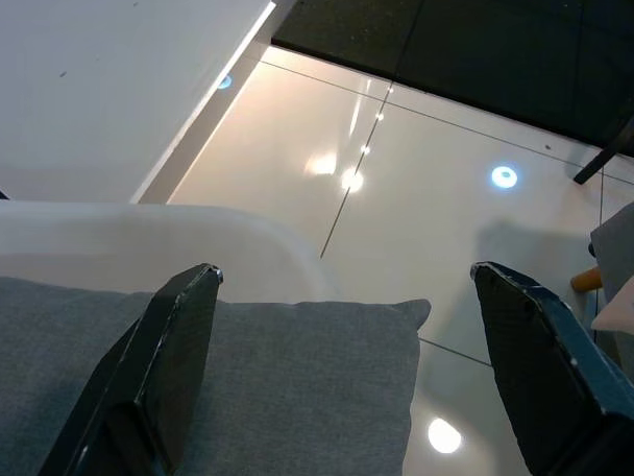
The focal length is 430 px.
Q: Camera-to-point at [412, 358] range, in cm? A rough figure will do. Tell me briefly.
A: Roughly 31 centimeters from the viewpoint.
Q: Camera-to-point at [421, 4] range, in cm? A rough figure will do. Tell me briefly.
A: Roughly 119 centimeters from the viewpoint.
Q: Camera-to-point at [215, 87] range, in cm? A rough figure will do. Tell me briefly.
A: Roughly 92 centimeters from the viewpoint.
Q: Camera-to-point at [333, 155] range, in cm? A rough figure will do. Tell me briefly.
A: Roughly 98 centimeters from the viewpoint.
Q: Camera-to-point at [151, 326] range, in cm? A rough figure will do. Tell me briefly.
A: Roughly 8 centimeters from the viewpoint.
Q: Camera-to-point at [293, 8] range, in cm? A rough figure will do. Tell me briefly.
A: Roughly 115 centimeters from the viewpoint.
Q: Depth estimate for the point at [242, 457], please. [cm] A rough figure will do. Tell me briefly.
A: 26 centimeters or so.
